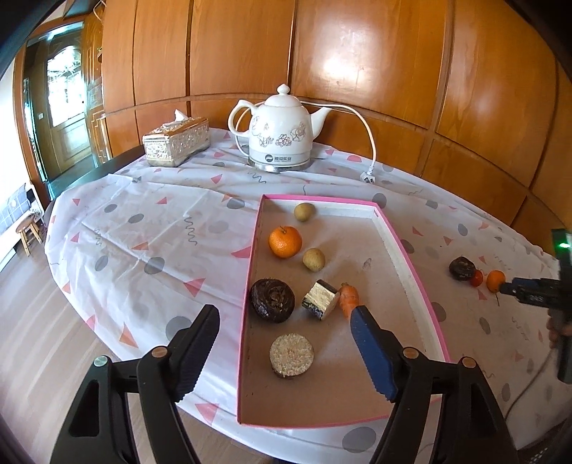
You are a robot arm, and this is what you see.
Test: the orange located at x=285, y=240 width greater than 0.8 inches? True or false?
True.

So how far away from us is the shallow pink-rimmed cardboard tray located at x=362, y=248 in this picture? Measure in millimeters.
294 millimeters.

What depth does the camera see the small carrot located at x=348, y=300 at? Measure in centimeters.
20.8 centimeters.

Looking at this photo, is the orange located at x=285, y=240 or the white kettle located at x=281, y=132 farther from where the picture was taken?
The white kettle.

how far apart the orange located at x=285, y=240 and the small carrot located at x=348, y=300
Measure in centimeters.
9.7 centimeters.

